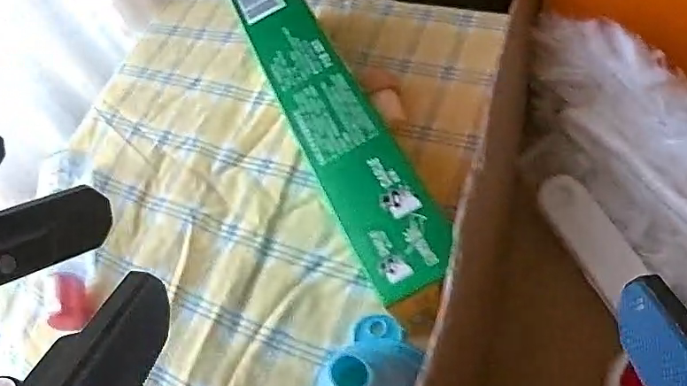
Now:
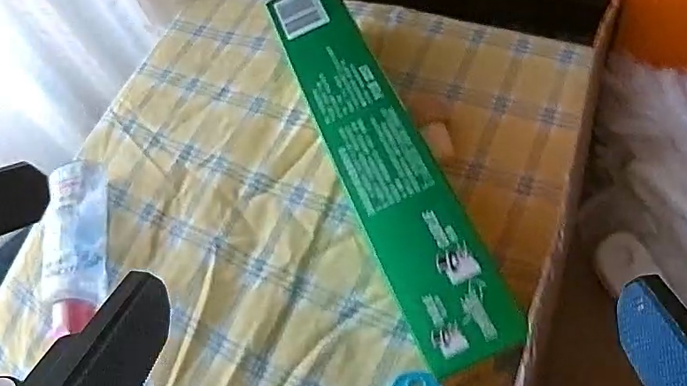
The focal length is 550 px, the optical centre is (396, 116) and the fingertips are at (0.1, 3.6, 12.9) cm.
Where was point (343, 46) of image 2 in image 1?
[297, 25]
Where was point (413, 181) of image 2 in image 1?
[358, 131]
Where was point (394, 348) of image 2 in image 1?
[355, 295]
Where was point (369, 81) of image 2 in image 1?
[320, 53]
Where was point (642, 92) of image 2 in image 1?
[566, 42]
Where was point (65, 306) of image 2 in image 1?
[57, 281]
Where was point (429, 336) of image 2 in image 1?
[377, 267]
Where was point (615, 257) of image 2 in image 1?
[556, 197]
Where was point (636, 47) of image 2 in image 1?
[560, 3]
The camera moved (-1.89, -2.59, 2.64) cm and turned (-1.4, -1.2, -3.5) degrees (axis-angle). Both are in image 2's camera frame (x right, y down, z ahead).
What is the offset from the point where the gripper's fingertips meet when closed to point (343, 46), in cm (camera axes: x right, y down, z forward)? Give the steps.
Match in image 1: (297, 25)
Lens distortion: small
Without the rotation = (297, 25) rotated by (1.4, 1.2, 3.5) degrees = (315, 6)
Parallax in y = 6 - 46 = -40 px
Pixels from centre = 6 - 116 = -110 px
Depth = (focal length · move down - pixels from centre · move ahead) / parallax = (550 · (-2.59) - (-110) · 2.64) / (-40) = (-1424.5 - (-290.4)) / (-40) = -1134.1 / (-40) = 28.4 cm
Right of the camera = (x - centre x) · depth / focal length = (343 - 396) · 28.4 / 550 = -2.7 cm
Down from the camera = (y - centre y) · depth / focal length = (46 - 116) · 28.4 / 550 = -3.6 cm
From the fingertips = (right, down, depth) - fingertips = (-2.7, -3.6, 28.4) - (0.1, 3.6, 12.9) = (-2.8, -7.2, 15.5) cm
Between the fingers? no
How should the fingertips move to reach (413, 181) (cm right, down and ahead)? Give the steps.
Match in image 1: (358, 131)
Lens distortion: small
Without the rotation = (358, 131) rotated by (1.4, 1.2, 3.5) degrees = (369, 116)
Parallax in y = 116 - 181 = -65 px
Pixels from centre = 116 - 116 = 0 px
Depth = (focal length · move down - pixels from centre · move ahead) / parallax = (550 · (-2.59) - 0 · 2.64) / (-65) = (-1424.5 - 0) / (-65) = -1424.5 / (-65) = 21.9 cm
Right of the camera = (x - centre x) · depth / focal length = (413 - 396) · 21.9 / 550 = 0.7 cm
Down from the camera = (y - centre y) · depth / focal length = (181 - 116) · 21.9 / 550 = 2.6 cm
From the fingertips = (right, down, depth) - fingertips = (0.7, 2.6, 21.9) - (0.1, 3.6, 12.9) = (0.6, -1.0, 9.0) cm
Between the fingers? no
